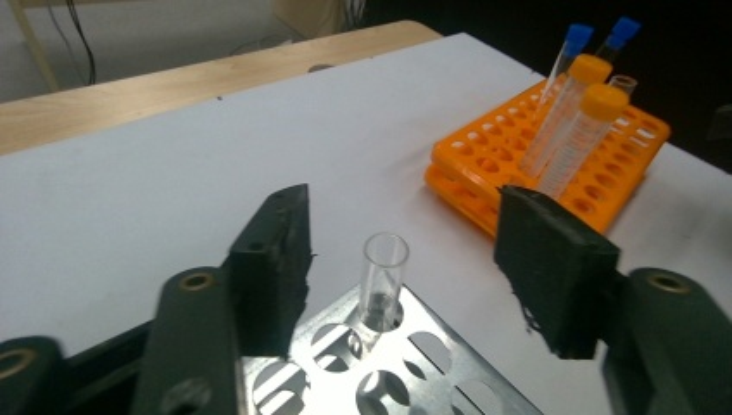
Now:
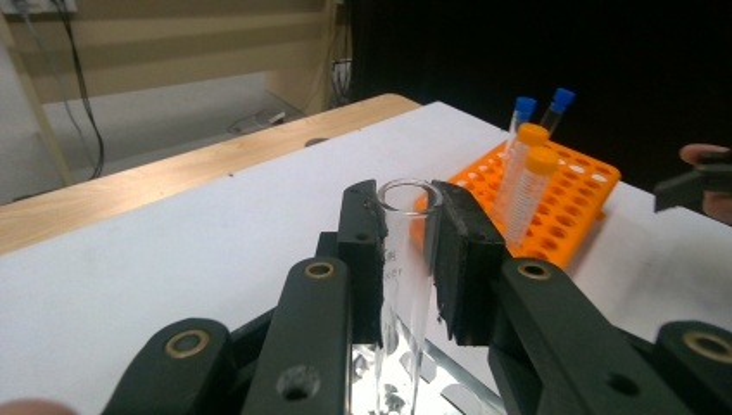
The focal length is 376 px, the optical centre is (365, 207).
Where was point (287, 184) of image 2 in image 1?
[284, 113]
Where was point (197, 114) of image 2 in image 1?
[197, 36]
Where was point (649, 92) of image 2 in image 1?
[701, 42]
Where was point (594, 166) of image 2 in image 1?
[641, 120]
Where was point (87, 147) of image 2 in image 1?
[77, 64]
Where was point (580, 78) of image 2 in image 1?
hidden
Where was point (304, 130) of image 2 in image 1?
[309, 54]
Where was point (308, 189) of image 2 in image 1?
[307, 121]
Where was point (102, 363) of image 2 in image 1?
[51, 308]
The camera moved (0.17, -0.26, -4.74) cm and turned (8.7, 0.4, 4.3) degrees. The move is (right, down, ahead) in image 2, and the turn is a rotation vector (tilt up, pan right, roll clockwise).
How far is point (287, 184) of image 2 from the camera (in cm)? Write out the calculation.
Match in image 1: (284, 113)
Lens distortion: small
With the camera's turn undone = (284, 113) rotated by (-8.7, -0.4, -4.3) degrees = (279, 178)
Shift in x = 279 - 287 = -8 px, too small to triangulate
Depth by eye ~ 41.0 cm
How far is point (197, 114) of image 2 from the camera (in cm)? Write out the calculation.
Match in image 1: (197, 36)
Lens distortion: small
With the camera's turn undone = (197, 36) rotated by (-8.7, -0.4, -4.3) degrees = (193, 113)
Shift in x = 193 - 197 = -4 px, too small to triangulate
Depth by eye ~ 194.0 cm
